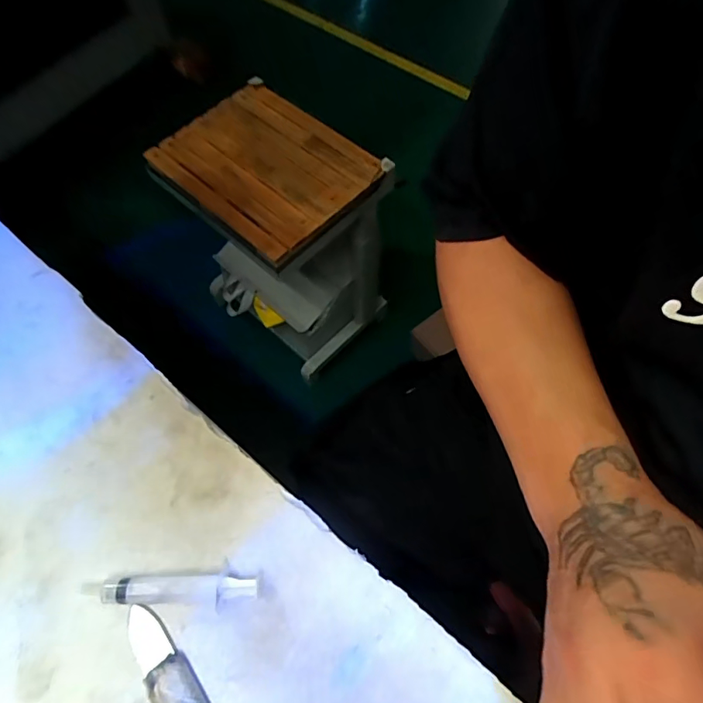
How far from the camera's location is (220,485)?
37.5 centimetres

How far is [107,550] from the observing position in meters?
0.355

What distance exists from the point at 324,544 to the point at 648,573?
21.9 centimetres

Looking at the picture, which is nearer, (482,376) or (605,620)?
(605,620)

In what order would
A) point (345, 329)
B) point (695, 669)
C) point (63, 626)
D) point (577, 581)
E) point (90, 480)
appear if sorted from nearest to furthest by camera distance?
point (695, 669) → point (577, 581) → point (63, 626) → point (90, 480) → point (345, 329)

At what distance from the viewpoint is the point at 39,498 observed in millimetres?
372

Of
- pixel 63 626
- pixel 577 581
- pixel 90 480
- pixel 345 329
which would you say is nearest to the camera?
pixel 577 581

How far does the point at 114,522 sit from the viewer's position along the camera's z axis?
0.364 meters

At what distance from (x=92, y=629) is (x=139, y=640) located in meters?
0.035

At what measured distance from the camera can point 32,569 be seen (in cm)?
35.1

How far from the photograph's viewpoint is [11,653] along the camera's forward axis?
1.082 ft

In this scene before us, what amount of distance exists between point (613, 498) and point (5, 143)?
1805mm

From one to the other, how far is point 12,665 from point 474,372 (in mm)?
362

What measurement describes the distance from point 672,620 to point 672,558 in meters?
0.030

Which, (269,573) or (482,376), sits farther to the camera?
(269,573)

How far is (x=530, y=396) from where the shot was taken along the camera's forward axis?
27.4 centimetres

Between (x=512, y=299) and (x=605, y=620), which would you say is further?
(x=512, y=299)

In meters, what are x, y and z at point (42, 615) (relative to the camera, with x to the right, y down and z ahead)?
(-0.213, 0.182, 0.338)

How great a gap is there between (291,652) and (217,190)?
2.347 ft

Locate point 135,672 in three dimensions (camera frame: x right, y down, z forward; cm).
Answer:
(-14.2, 21.1, 32.3)

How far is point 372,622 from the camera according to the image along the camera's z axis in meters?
0.333

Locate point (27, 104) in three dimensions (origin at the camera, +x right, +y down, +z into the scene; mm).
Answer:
(-941, -716, 1426)

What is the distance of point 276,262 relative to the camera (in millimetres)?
775
